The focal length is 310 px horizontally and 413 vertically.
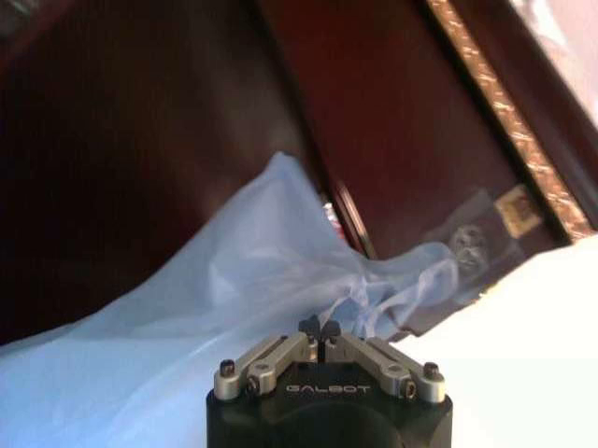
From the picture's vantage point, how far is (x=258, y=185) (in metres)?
0.287

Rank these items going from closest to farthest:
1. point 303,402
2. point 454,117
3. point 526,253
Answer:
point 303,402
point 526,253
point 454,117

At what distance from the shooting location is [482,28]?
0.246 meters

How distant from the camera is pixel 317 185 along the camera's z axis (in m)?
0.294

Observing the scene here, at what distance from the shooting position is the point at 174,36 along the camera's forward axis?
1.096 feet

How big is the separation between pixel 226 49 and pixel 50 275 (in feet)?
0.891

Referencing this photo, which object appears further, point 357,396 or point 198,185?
point 198,185

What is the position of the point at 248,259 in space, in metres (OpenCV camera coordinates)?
(-0.045, 0.020, 0.250)

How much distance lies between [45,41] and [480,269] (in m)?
0.492

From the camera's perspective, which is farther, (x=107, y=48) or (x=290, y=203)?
(x=107, y=48)

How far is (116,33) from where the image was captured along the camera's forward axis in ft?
1.133

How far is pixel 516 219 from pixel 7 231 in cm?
51.8

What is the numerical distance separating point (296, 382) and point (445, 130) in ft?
0.674

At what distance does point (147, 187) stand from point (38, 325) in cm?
16.8

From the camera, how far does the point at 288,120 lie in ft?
0.996

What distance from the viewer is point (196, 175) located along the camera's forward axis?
319 mm

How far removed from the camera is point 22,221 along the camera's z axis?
349 millimetres

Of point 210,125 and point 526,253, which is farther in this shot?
point 210,125

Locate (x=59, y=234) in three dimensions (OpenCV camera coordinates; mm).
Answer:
(-276, 7, 342)

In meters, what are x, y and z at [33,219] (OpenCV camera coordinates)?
(-0.310, -0.006, 0.348)

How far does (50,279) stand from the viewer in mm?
338

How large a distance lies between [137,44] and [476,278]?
383 mm

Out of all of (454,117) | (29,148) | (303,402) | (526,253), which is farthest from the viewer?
(29,148)
